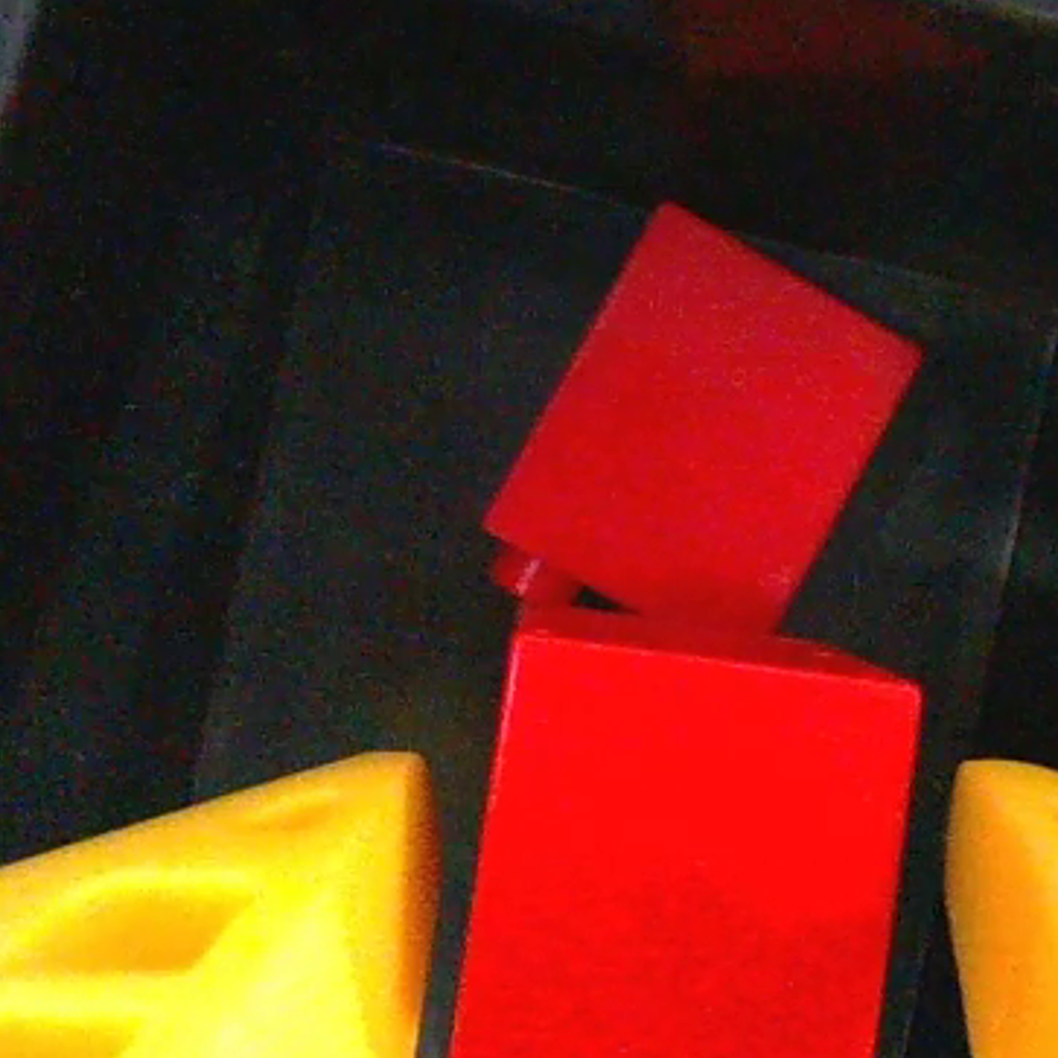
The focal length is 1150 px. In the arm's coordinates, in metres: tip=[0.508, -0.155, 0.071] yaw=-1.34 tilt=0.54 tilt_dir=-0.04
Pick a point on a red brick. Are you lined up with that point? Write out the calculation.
Red brick: pixel (683, 907)
Going straight down, the gripper lands at: (695, 819)
Offset right in the image ≈ -0.003 m
Offset up in the image ≈ -0.001 m
Image right, in the arm's axes = (cos(yaw), sin(yaw)) = (cos(-1.34), sin(-1.34)) = (0.229, -0.973)
Image up, in the arm's axes = (-sin(yaw), cos(yaw)) = (0.973, 0.229)
Move = offset right · image right + offset up · image up = -0.003 · (0.229, -0.973) + (-0.001) · (0.973, 0.229) = (-0.002, 0.003) m
Target = tip + move = (0.508, -0.155) + (-0.002, 0.003) = (0.506, -0.152) m
Distance to move = √((-0.002)² + 0.003²) = 0.004 m
Lined up (within 0.02 m)? 0.004 < 0.02, so yes
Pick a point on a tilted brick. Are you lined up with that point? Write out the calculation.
Tilted brick: pixel (703, 426)
Going straight down, the gripper lands at: (695, 819)
Offset right in the image ≈ 0.004 m
Offset up in the image ≈ 0.033 m
Image right, in the arm's axes = (cos(yaw), sin(yaw)) = (cos(-1.34), sin(-1.34)) = (0.229, -0.973)
Image up, in the arm's axes = (-sin(yaw), cos(yaw)) = (0.973, 0.229)
Move = offset right · image right + offset up · image up = 0.004 · (0.229, -0.973) + 0.033 · (0.973, 0.229) = (0.033, 0.004) m
Target = tip + move = (0.508, -0.155) + (0.033, 0.004) = (0.541, -0.151) m
Distance to move = √(0.033² + 0.004²) = 0.033 m
Lined up (within 0.02 m)? 0.033 ≥ 0.02, so no
